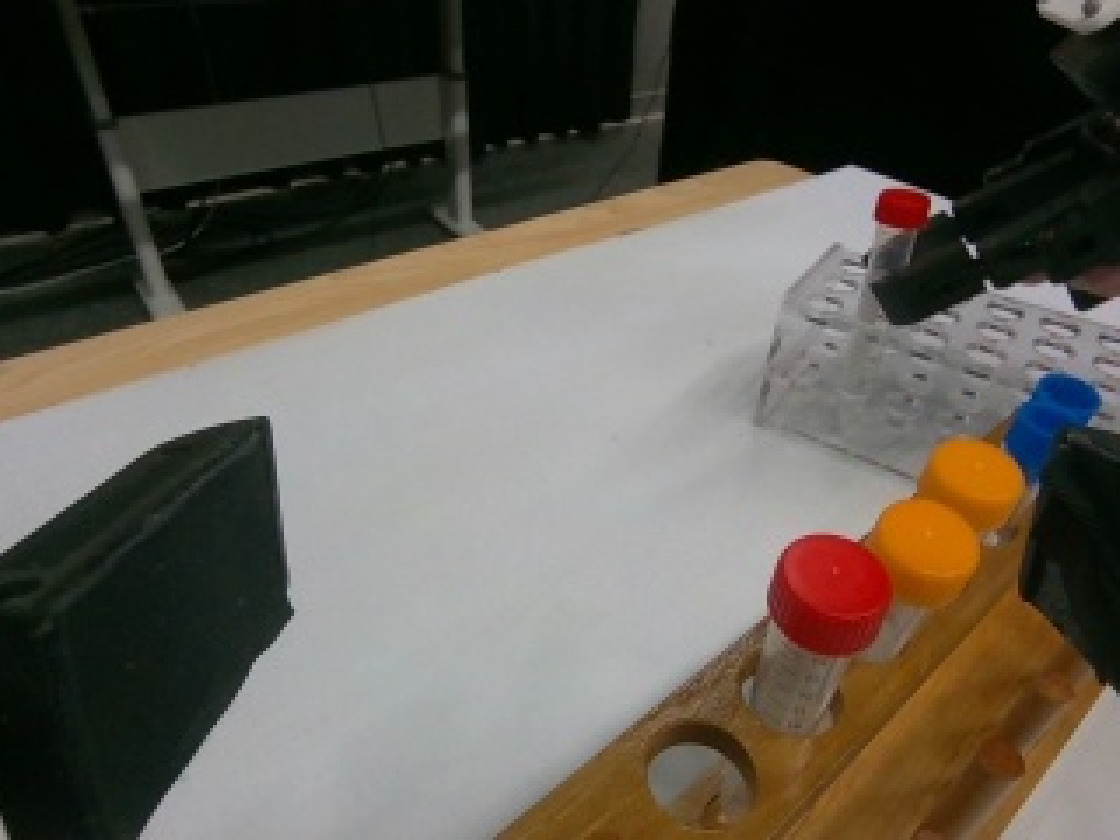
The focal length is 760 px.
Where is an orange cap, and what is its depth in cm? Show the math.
Location: (922, 537)
Edges: (899, 500), (954, 598)
Span in pixels = √((954 − 899)² + (598 − 500)²) = 112 px
Physical span ≈ 2.2 cm
Depth = focal length × physical span / span in pixels = 760 × 2.2 / 112 = 14.9 cm
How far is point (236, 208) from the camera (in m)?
2.101
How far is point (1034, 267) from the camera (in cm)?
28.2
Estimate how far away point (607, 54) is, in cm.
256.6
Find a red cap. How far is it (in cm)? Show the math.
Location: (831, 582)
Edges: (773, 576), (883, 613)
Span in pixels = √((883 − 773)² + (613 − 576)²) = 116 px
Physical span ≈ 2.0 cm
Depth = focal length × physical span / span in pixels = 760 × 2.0 / 116 = 13.1 cm
